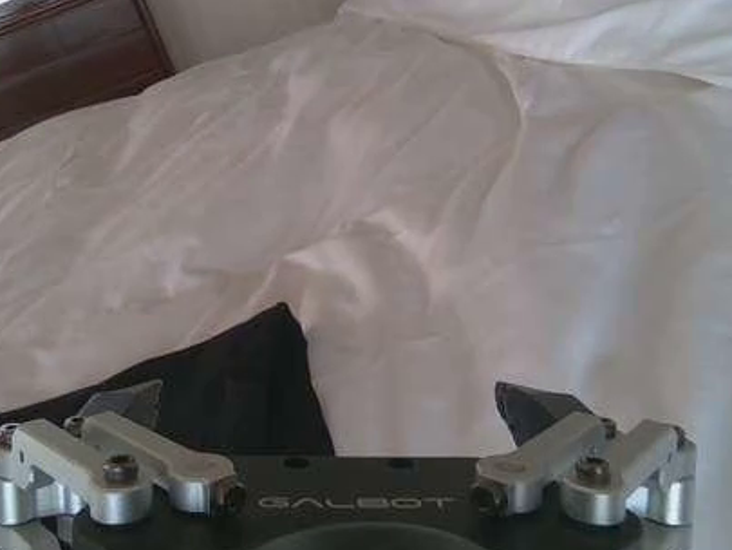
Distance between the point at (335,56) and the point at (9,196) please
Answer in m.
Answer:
0.54 metres
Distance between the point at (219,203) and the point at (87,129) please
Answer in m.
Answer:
0.73 metres
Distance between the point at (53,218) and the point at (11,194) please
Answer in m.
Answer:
0.22 metres
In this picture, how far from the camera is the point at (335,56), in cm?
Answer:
111 centimetres
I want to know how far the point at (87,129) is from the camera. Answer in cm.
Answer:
129 centimetres
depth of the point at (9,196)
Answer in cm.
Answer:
100 centimetres
